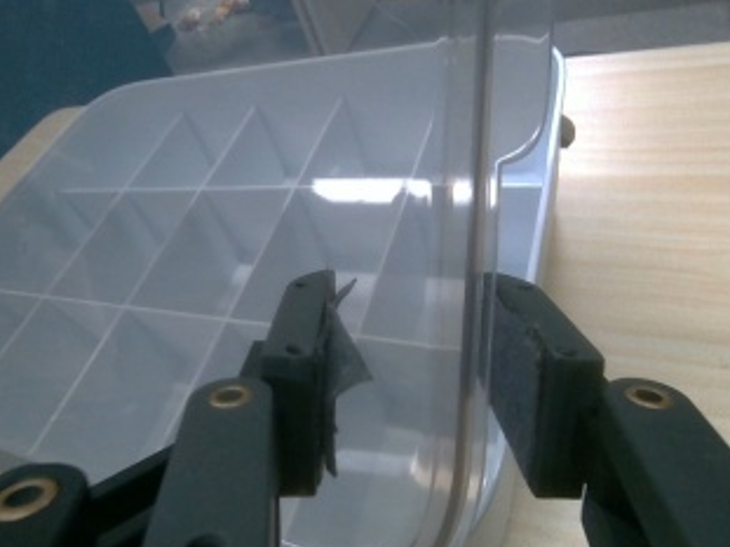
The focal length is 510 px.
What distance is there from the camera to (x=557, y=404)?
0.247 ft

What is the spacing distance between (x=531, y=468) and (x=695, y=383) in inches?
6.54

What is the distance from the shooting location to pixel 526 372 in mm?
81

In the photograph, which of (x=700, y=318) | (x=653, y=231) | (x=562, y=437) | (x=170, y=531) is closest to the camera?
(x=170, y=531)

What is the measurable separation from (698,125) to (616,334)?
0.145 m

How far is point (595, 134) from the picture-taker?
303 millimetres

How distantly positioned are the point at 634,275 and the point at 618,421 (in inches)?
7.87

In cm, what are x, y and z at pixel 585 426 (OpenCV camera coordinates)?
(3.2, 2.2, 7.4)

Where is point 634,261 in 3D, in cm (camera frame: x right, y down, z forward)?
(13.0, -0.6, 24.5)

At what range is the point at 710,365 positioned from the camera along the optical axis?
207 millimetres

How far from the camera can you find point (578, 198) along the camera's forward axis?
0.278m

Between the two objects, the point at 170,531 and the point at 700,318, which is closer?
the point at 170,531

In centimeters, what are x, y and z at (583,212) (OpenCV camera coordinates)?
(11.6, -3.2, 27.1)

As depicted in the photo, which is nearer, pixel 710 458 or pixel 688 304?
pixel 710 458

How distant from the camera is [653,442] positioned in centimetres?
6.1

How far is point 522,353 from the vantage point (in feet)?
0.275

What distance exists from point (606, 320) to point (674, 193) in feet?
0.278

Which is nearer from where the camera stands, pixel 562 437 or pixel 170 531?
pixel 170 531

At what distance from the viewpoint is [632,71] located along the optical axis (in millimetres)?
327

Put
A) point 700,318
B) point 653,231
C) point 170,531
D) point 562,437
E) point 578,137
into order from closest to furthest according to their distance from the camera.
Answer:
point 170,531
point 562,437
point 700,318
point 653,231
point 578,137

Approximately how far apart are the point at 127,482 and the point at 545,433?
59 mm

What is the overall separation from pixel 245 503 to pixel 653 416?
0.052 metres

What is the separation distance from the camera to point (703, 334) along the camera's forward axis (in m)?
0.215
